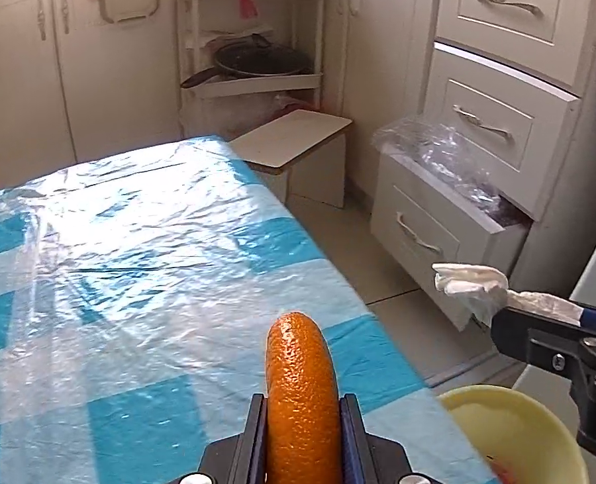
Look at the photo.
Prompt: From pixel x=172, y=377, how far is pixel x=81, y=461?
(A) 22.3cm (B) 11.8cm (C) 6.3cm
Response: (C) 6.3cm

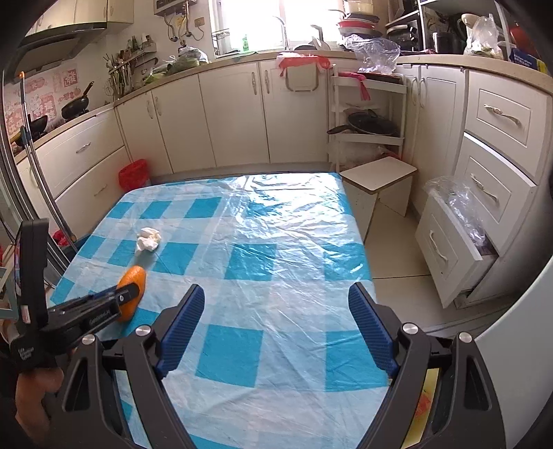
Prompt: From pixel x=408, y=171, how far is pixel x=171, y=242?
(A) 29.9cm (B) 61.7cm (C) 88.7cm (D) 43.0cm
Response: (C) 88.7cm

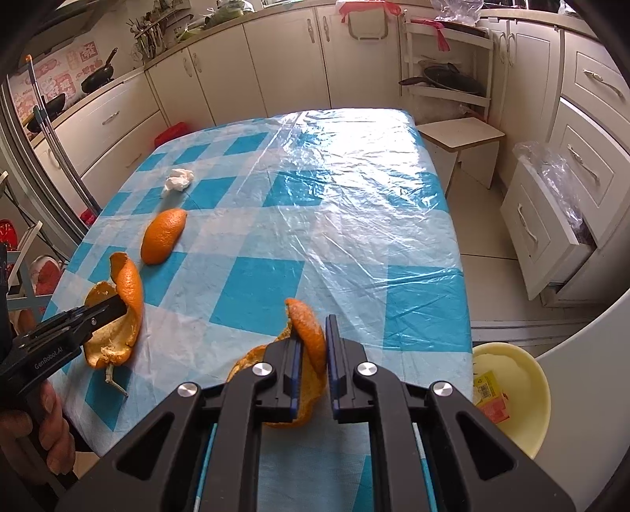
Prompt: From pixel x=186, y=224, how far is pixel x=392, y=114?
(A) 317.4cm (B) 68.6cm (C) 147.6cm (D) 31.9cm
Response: (D) 31.9cm

